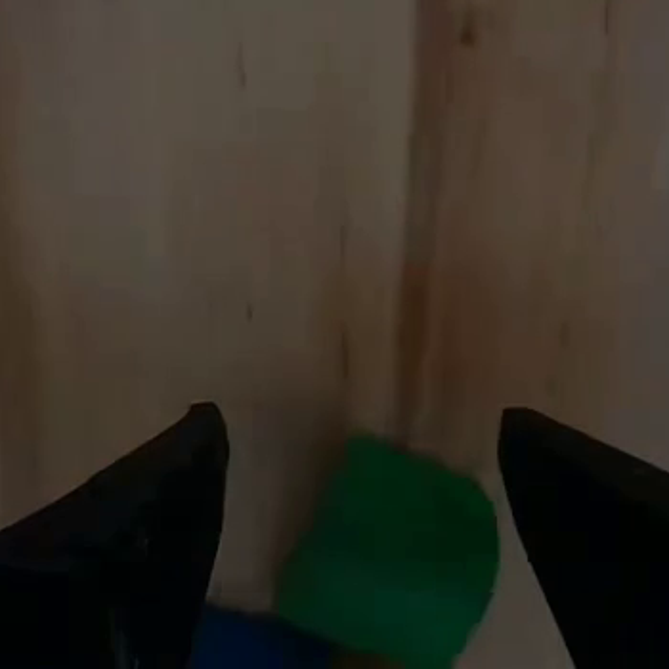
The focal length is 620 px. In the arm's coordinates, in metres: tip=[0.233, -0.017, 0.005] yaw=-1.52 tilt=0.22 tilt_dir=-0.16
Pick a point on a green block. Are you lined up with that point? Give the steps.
Green block: at (392, 566)
Going straight down, the gripper lands at: (372, 433)
Gap right in the image ≈ 0.002 m
Gap up in the image ≈ -0.019 m
Image right, in the arm's axes = (cos(yaw), sin(yaw)) = (cos(-1.52), sin(-1.52)) = (0.051, -0.999)
Image up, in the arm's axes = (-sin(yaw), cos(yaw)) = (0.999, 0.051)
Move = gap right × image right + gap up × image up = 0.002 × (0.051, -0.999) + (-0.019) × (0.999, 0.051) = (-0.019, -0.003) m
Goal = tip + move = (0.233, -0.017) + (-0.019, -0.003) = (0.214, -0.020) m
Distance to move = √((-0.019)² + (-0.003)²) = 0.019 m
Lined up (within 0.02 m)? 0.019 < 0.02, so yes
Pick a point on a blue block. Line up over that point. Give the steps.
Blue block: at (247, 643)
Going straight down, the gripper lands at: (372, 433)
Gap right in the image ≈ -0.023 m
Gap up in the image ≈ -0.042 m
Image right, in the arm's axes = (cos(yaw), sin(yaw)) = (cos(-1.52), sin(-1.52)) = (0.051, -0.999)
Image up, in the arm's axes = (-sin(yaw), cos(yaw)) = (0.999, 0.051)
Move = gap right × image right + gap up × image up = -0.023 × (0.051, -0.999) + (-0.042) × (0.999, 0.051) = (-0.043, 0.021) m
Goal = tip + move = (0.233, -0.017) + (-0.043, 0.021) = (0.190, 0.004) m
Distance to move = √((-0.043)² + 0.021²) = 0.048 m
Lined up before moving (within 0.02 m)? 0.048 ≥ 0.02, so no
